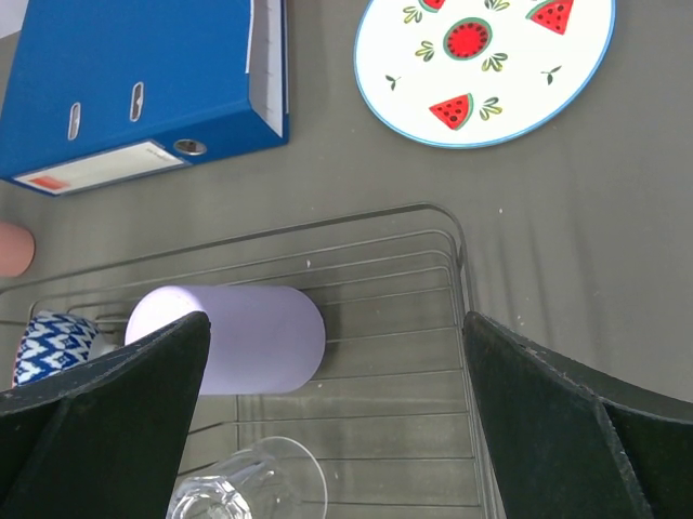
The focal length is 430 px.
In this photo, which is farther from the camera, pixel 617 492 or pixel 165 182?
pixel 165 182

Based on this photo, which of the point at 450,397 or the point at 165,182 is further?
the point at 165,182

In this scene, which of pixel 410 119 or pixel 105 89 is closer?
pixel 410 119

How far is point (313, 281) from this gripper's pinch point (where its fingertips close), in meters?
0.231

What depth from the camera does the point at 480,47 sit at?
357 millimetres

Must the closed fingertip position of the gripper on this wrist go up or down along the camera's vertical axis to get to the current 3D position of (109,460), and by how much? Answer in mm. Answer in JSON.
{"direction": "down", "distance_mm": 20}

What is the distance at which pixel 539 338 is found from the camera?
0.307 m

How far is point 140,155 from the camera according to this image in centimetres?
41.5

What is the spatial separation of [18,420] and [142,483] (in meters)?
0.048

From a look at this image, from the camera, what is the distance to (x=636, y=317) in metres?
0.289

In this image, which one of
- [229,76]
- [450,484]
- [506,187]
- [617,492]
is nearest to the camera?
[617,492]

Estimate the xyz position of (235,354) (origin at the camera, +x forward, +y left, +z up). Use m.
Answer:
(0.244, 0.064, -0.052)

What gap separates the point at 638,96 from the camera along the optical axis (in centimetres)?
31.4

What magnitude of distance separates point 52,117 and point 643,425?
53.4 centimetres

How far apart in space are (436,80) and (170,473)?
1.156 ft

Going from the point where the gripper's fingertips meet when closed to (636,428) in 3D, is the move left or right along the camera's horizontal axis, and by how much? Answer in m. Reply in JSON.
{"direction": "right", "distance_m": 0.047}

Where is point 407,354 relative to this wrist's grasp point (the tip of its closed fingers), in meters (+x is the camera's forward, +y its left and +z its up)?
(0.189, -0.052, -0.052)

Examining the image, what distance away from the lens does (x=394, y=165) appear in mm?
372

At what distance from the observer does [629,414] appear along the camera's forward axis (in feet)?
0.213

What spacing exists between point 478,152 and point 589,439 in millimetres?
307

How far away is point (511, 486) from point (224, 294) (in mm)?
192

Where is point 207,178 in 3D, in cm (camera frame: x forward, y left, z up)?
(44.2, 14.5, 8.8)

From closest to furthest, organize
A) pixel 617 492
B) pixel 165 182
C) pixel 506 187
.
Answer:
pixel 617 492, pixel 506 187, pixel 165 182

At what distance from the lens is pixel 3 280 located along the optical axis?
1.727 ft

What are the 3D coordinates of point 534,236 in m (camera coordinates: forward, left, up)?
(0.321, -0.143, 0.020)

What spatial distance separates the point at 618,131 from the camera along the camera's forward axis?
1.031 feet

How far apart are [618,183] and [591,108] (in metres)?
0.064
